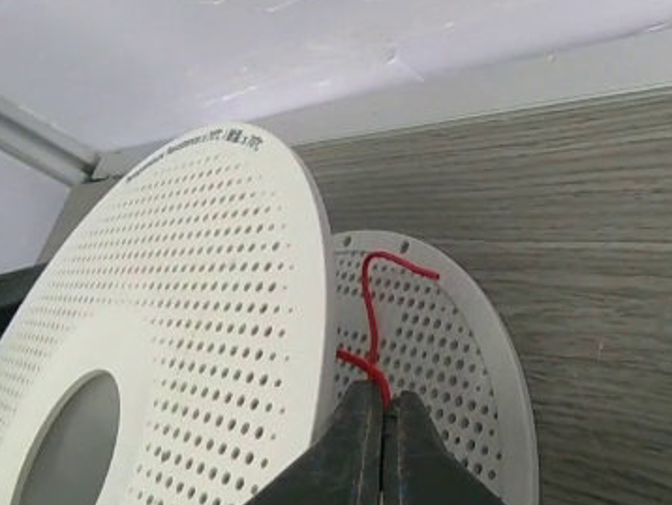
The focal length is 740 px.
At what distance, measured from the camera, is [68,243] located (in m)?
0.261

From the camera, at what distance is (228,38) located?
0.338m

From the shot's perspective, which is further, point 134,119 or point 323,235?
point 134,119

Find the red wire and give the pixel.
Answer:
(372, 323)

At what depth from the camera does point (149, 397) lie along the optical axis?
161 millimetres

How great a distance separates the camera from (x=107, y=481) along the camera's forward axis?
0.520 ft

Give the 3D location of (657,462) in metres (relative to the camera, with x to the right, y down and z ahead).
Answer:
(0.063, 0.041, 0.135)

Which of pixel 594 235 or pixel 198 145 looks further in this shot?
pixel 198 145

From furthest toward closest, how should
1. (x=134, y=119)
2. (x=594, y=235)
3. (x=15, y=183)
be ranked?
(x=15, y=183) → (x=134, y=119) → (x=594, y=235)

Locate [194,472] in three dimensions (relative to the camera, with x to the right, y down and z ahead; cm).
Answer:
(-2.6, 4.0, 13.4)

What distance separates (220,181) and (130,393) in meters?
0.056

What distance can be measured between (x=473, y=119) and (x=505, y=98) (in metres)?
0.012

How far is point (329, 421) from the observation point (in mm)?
119

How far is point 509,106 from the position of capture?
22.7cm

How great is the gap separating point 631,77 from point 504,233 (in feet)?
0.172

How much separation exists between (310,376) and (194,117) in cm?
34.0

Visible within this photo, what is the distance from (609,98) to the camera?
193mm

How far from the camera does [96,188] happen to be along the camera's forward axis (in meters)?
0.520
